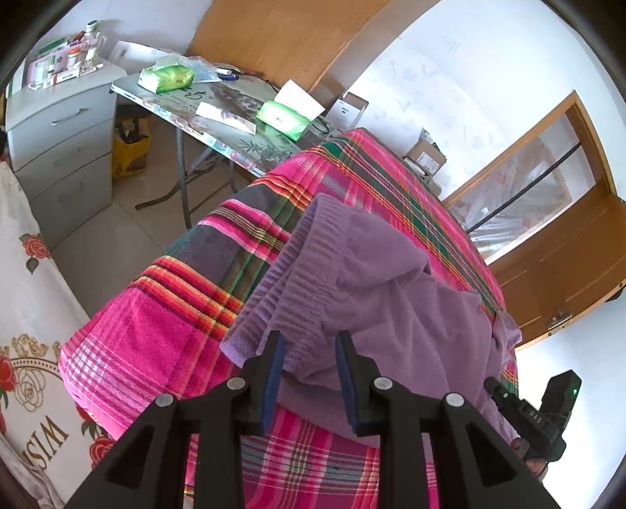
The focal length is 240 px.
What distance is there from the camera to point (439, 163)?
3.796ft

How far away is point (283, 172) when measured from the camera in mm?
237

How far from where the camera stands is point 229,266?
154mm

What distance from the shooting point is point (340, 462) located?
0.12 metres

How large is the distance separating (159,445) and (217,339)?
0.278 ft

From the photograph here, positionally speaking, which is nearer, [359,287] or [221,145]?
[359,287]

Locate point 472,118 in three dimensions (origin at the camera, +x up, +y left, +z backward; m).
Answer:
(0.944, -0.980, -0.967)

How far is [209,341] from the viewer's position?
0.12m

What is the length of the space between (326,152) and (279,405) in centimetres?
32.2

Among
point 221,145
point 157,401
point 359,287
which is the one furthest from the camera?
point 221,145

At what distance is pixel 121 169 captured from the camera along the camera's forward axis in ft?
2.36

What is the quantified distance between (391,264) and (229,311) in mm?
131

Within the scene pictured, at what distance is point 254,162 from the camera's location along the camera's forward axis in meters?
0.42

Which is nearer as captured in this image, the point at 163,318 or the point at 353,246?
the point at 163,318

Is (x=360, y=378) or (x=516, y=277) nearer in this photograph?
(x=360, y=378)

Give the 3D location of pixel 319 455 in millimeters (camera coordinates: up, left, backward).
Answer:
(-115, -5, -122)

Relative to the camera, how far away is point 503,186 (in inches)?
52.13

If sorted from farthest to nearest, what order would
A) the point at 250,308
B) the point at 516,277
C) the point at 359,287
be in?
1. the point at 516,277
2. the point at 359,287
3. the point at 250,308

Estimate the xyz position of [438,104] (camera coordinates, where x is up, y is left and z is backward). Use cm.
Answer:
(101.9, -76.9, -101.6)

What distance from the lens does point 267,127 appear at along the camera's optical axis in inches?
20.67

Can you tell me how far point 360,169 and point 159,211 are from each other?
0.87 metres

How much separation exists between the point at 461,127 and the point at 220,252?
5.208 ft

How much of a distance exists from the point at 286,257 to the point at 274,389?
0.303ft
